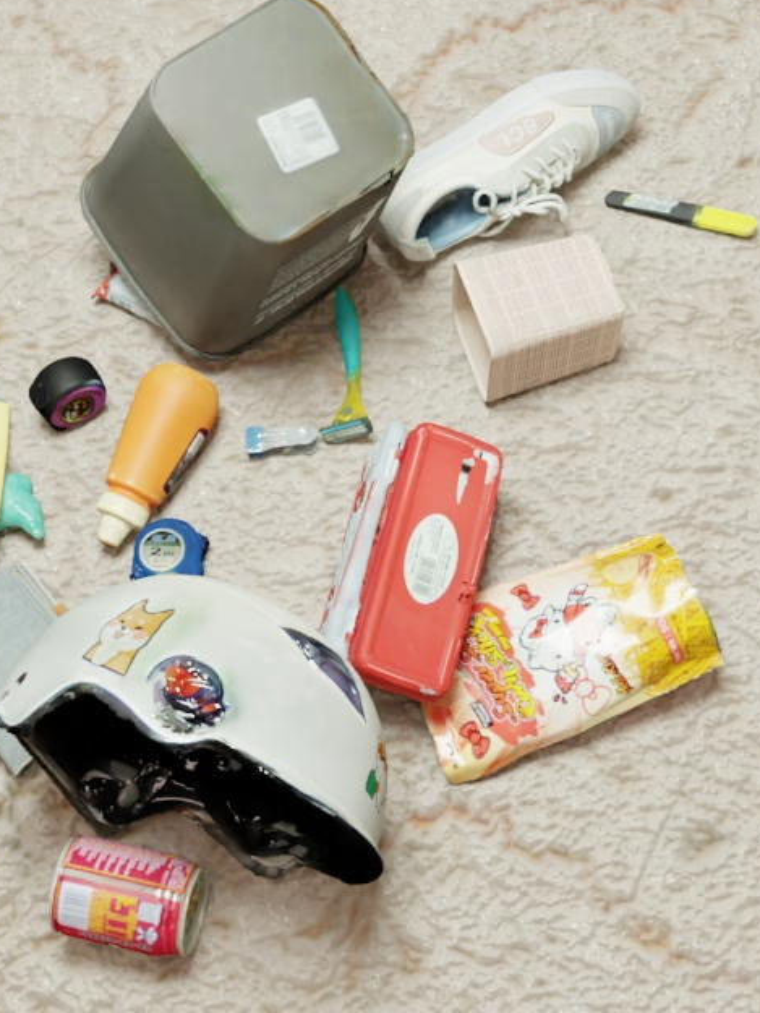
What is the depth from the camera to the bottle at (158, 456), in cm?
115.2
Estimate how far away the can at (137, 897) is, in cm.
99.9
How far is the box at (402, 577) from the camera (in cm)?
107.6
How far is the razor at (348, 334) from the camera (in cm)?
118.3
